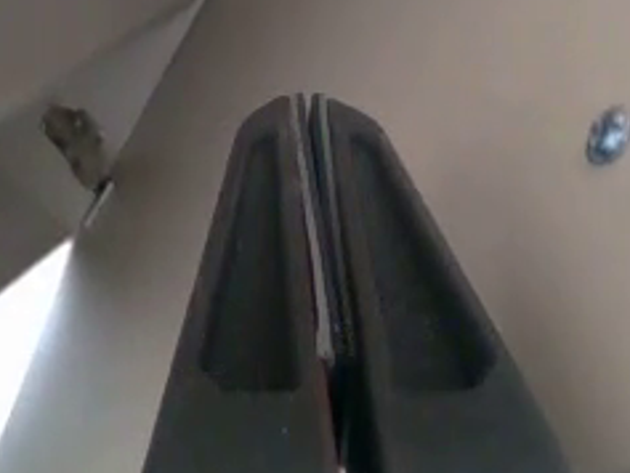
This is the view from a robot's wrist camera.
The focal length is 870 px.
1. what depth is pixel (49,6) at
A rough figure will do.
42 cm
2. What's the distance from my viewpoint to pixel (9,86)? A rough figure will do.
38 cm
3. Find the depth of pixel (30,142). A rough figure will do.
62 cm
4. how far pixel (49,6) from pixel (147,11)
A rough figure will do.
6 cm
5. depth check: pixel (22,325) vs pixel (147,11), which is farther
pixel (22,325)
